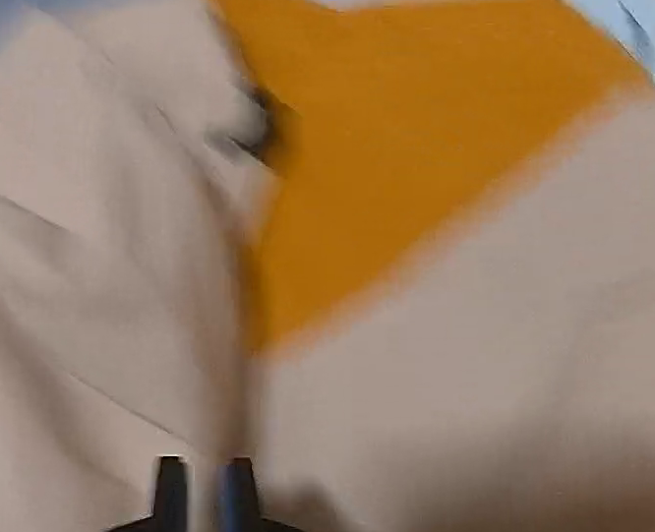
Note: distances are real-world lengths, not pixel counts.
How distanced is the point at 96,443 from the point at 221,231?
7.7 centimetres

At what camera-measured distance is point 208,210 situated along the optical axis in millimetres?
196

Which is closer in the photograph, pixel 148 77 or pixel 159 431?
pixel 159 431

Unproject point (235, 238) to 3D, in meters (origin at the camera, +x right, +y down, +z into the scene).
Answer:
(-0.030, -0.009, 0.195)

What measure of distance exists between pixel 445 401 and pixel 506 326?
0.101 ft

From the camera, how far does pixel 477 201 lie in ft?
0.623

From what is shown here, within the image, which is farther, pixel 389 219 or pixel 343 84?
pixel 343 84

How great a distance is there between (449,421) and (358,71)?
136mm

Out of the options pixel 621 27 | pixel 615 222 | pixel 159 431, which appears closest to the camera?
pixel 159 431

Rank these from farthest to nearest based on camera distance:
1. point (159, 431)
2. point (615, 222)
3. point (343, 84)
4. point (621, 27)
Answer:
point (621, 27)
point (343, 84)
point (615, 222)
point (159, 431)

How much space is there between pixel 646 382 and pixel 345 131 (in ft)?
0.421

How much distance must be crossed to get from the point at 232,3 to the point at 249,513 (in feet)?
0.831

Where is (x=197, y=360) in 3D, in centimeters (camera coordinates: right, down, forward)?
(-3.7, 2.7, 16.9)

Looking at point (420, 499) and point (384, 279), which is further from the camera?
point (384, 279)

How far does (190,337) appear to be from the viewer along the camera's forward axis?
0.171 meters

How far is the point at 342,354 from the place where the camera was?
7.27 inches

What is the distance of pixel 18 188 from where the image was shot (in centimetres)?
20.7

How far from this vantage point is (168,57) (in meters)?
0.237

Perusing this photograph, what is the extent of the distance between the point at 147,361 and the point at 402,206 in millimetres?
92

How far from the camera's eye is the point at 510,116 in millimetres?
197

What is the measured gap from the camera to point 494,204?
0.622ft

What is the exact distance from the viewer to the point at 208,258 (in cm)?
18.6

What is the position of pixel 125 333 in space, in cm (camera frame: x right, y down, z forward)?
(-6.0, 2.0, 17.4)
